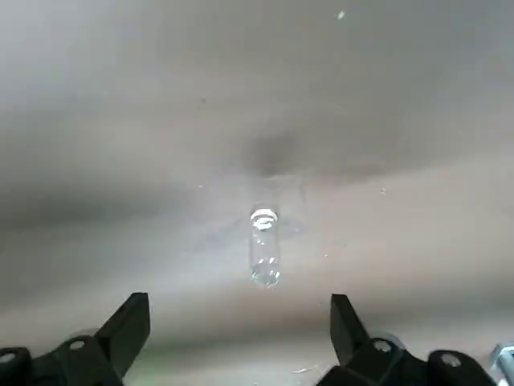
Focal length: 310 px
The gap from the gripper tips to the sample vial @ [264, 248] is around 6.7 in.
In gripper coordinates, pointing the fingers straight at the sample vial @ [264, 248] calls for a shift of 0.5 in to the right and 0.9 in down.
